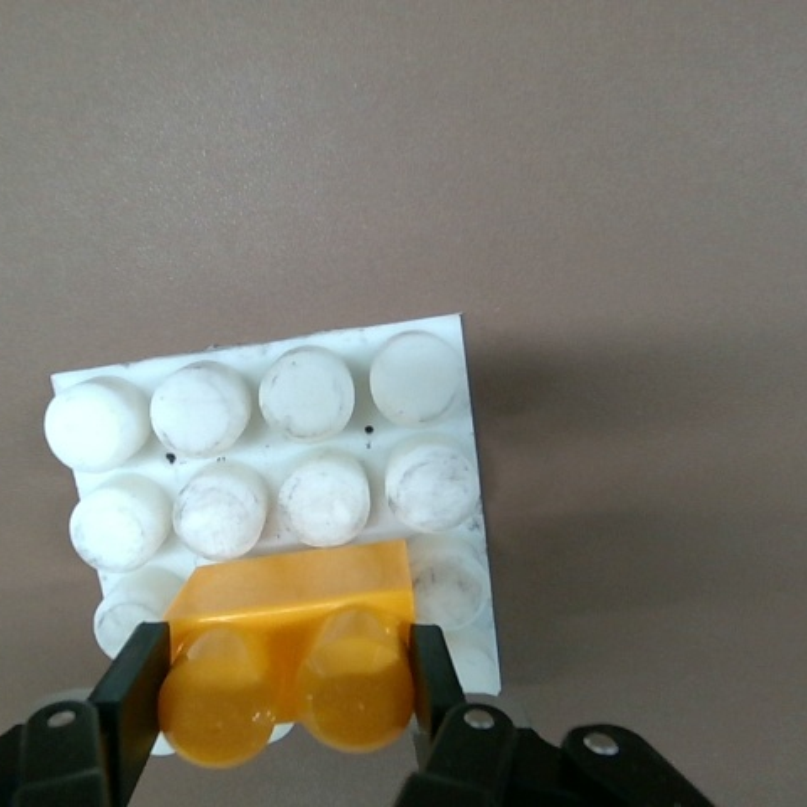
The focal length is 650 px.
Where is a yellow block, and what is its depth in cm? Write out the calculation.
Pixel: (281, 638)
Edge pixels: (171, 668), (405, 643)
Size in the image = √((405 - 171)² + (668 - 643)²) = 235 px
Real size ≈ 5.3 cm
Distance from the camera = focal length × real size / size in the image = 650 × 5.3 / 235 = 14.7 cm
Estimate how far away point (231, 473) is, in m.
0.195
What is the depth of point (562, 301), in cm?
19.6
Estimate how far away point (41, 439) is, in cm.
21.0
